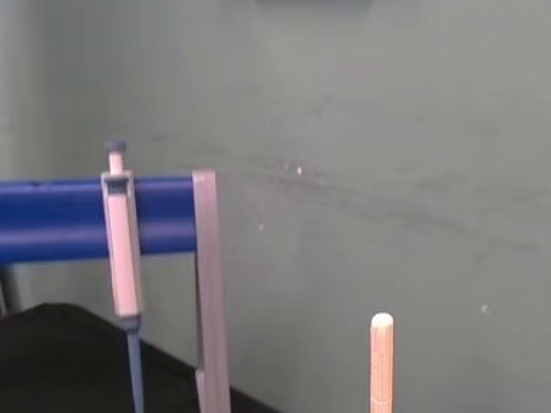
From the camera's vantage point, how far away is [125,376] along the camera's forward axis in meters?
0.691

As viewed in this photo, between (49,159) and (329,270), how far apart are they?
813 mm

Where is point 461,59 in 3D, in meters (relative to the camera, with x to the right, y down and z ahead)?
(0.225, -0.179, 0.675)

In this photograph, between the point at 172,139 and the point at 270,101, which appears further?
the point at 172,139

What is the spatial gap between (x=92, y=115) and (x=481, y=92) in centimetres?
83.6

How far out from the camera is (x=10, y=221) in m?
0.493

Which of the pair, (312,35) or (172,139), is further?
(172,139)

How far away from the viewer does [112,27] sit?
3.655 ft

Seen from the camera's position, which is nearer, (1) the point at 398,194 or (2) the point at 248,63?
(1) the point at 398,194

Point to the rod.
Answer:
(379, 385)

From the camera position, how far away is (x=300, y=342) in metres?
0.963

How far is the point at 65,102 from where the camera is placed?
4.214ft

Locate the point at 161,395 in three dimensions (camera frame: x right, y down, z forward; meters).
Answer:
(-0.130, 0.217, 0.653)

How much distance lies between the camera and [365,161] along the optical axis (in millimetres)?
795

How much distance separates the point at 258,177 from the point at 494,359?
46.3 cm

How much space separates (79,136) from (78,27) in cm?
22.5

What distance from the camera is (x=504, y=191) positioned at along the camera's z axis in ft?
2.195

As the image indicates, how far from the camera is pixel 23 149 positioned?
4.781ft
